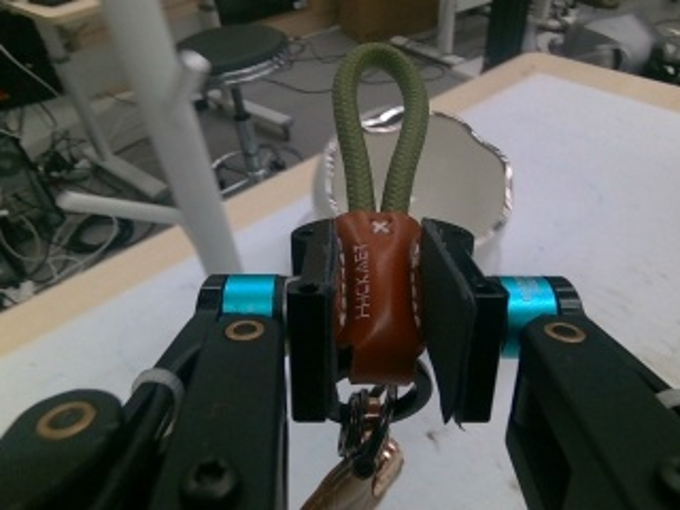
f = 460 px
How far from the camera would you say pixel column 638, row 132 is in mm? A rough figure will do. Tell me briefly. 494 millimeters.
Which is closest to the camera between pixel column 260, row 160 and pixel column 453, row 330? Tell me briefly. It's pixel column 453, row 330.
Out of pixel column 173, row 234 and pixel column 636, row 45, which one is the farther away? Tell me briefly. Pixel column 636, row 45 is deeper.
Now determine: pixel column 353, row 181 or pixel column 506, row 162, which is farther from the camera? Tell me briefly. Pixel column 506, row 162.
